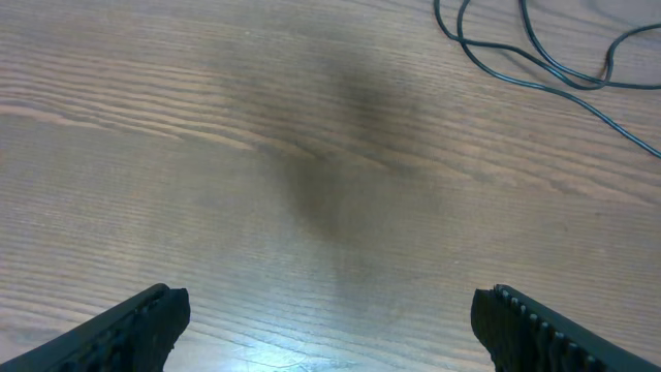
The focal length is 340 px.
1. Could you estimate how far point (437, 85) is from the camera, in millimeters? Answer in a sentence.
From the lens, point (437, 85) is about 365 mm away.
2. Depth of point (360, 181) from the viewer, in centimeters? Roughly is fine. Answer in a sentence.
In this image, the depth of point (360, 181) is roughly 34 cm.
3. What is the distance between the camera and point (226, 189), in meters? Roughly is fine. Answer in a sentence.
Measured from the camera, point (226, 189) is 0.33 m away.
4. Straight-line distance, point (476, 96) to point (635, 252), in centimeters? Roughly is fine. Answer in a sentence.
Point (635, 252) lies at a distance from point (476, 96) of about 22 cm.
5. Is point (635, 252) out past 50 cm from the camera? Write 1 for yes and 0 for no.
0
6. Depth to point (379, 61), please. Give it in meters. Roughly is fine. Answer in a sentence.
Along the camera's viewing axis, point (379, 61) is 0.37 m out.
